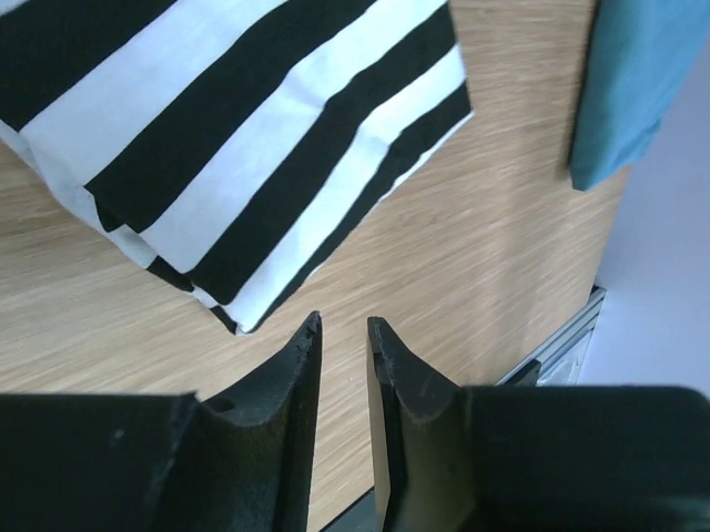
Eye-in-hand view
Question: How much lateral travel brings the tool tip in line with the teal cloth at (647, 41) (cm)?
Answer: right 23.4

Question: From the wrist camera view, how far is the striped cloth at (223, 135) from the fingertips (cm)? Digits only.
Answer: 7.6

Question: How much approach distance remains between the fingertips and the teal cloth at (647, 41) (cm)? Digits only.
Answer: 27.0

